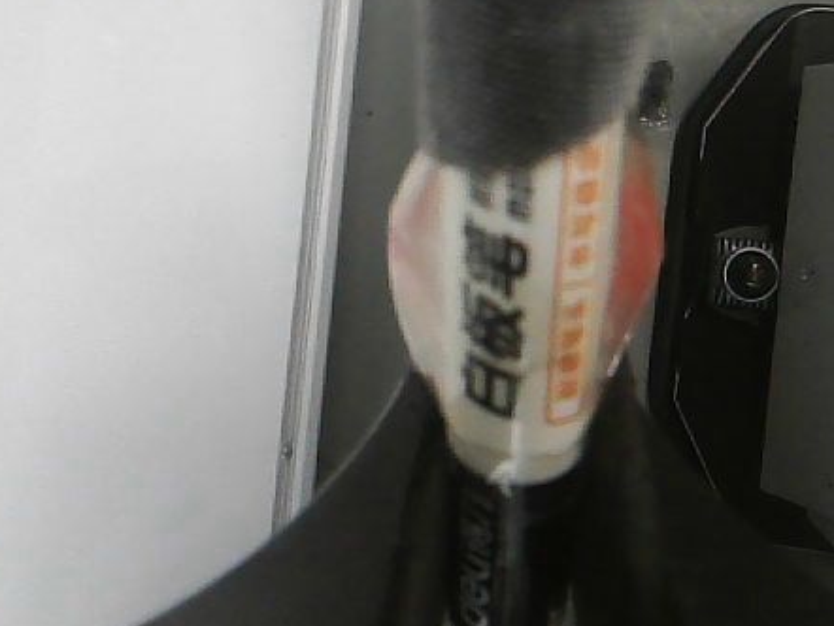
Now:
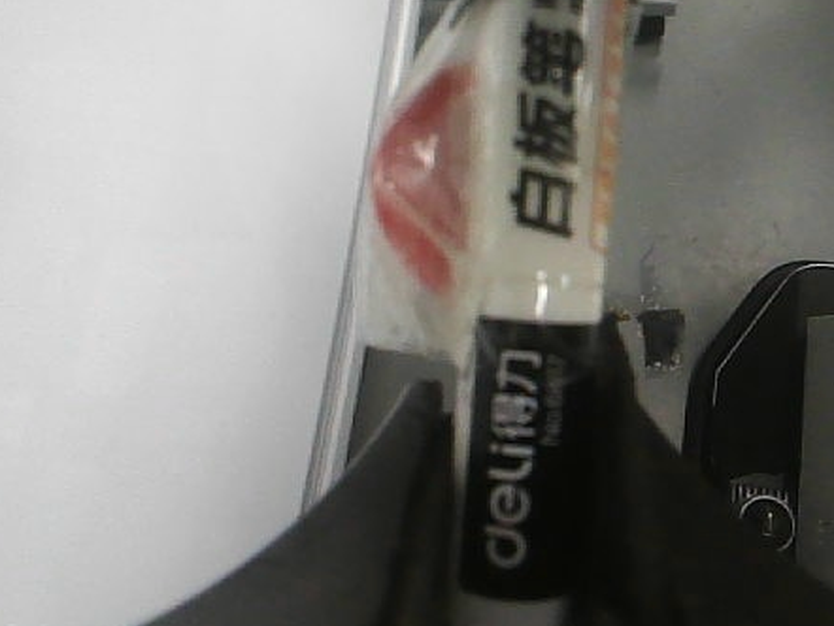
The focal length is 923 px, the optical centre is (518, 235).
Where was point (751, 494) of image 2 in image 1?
[737, 247]
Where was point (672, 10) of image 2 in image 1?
out of view
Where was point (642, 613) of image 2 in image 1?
on the gripper
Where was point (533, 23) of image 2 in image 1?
moved
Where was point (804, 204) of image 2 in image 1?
out of view
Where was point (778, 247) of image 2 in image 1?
out of view
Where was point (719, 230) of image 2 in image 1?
out of view
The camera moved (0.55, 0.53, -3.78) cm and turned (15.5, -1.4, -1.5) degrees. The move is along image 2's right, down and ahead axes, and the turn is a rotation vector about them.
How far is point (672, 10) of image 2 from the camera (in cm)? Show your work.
Same point in image 1: out of view, so can't triangulate
Estimated depth ~ 114.0 cm
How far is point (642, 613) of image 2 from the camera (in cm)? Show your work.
Same point in image 1: it moves with the camera, so can't triangulate
Estimated depth ~ 7.5 cm
